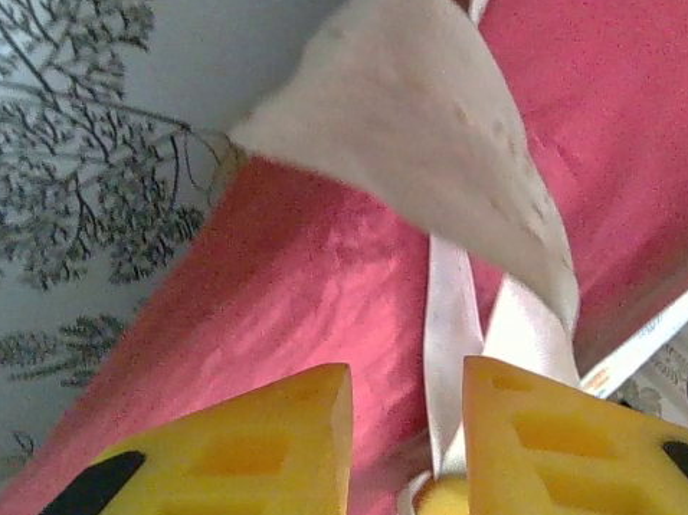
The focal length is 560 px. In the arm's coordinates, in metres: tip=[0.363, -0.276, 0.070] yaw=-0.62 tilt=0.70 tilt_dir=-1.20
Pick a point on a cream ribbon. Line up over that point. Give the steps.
Cream ribbon: at (416, 137)
Spot straight below the gripper: (282, 224)
Error right in the picture ≈ 0.022 m
Error up in the picture ≈ 0.026 m
Picture right, in the arm's axes = (cos(yaw), sin(yaw)) = (cos(-0.62), sin(-0.62)) = (0.814, -0.581)
Picture up, in the arm's axes = (-sin(yaw), cos(yaw)) = (0.581, 0.814)
Move = error right × picture right + error up × picture up = 0.022 × (0.814, -0.581) + 0.026 × (0.581, 0.814) = (0.033, 0.008) m
Target = tip + move = (0.363, -0.276) + (0.033, 0.008) = (0.396, -0.268) m
Distance to move = √(0.033² + 0.008²) = 0.034 m
Lined up already (within 0.02 m)? 0.034 ≥ 0.02, so no
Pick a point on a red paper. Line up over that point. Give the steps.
Red paper: at (675, 51)
Spot straight below the gripper: (282, 224)
Error right in the picture ≈ 0.104 m
Error up in the picture ≈ 0.011 m
Picture right, in the arm's axes = (cos(yaw), sin(yaw)) = (cos(-0.62), sin(-0.62)) = (0.814, -0.581)
Picture up, in the arm's axes = (-sin(yaw), cos(yaw)) = (0.581, 0.814)
Move = error right × picture right + error up × picture up = 0.104 × (0.814, -0.581) + 0.011 × (0.581, 0.814) = (0.091, -0.051) m
Target = tip + move = (0.363, -0.276) + (0.091, -0.051) = (0.454, -0.327) m
Distance to move = √(0.091² + (-0.051)²) = 0.104 m
Lined up already (within 0.02 m)? 0.104 ≥ 0.02, so no
